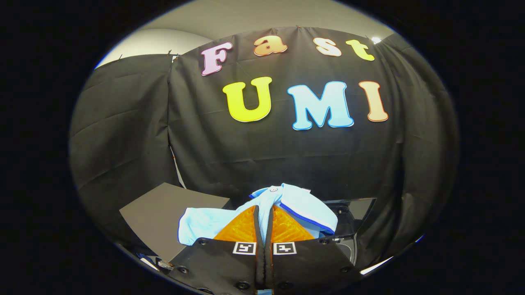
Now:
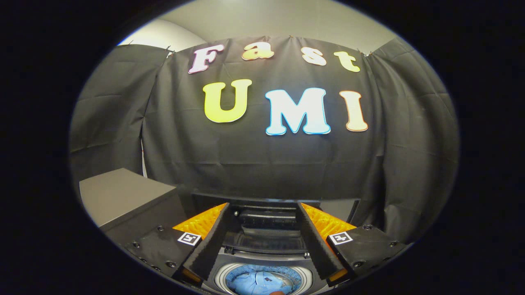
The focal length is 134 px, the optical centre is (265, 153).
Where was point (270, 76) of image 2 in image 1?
[288, 71]
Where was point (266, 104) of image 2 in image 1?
[290, 100]
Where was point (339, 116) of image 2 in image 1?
[360, 107]
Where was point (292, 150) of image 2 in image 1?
[319, 143]
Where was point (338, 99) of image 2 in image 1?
[359, 90]
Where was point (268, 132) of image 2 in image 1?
[295, 127]
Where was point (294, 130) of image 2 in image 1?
[320, 124]
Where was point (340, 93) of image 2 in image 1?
[360, 84]
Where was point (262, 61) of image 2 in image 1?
[276, 56]
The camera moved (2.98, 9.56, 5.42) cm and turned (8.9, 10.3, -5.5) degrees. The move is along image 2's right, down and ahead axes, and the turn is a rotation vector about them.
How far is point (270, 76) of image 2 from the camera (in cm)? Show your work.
Match in image 1: (288, 71)
Lens distortion: too large to triangulate
Depth by eye ≈ 70.2 cm
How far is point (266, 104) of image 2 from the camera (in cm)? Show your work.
Match in image 1: (290, 100)
Lens distortion: too large to triangulate
Depth by eye ≈ 71.9 cm
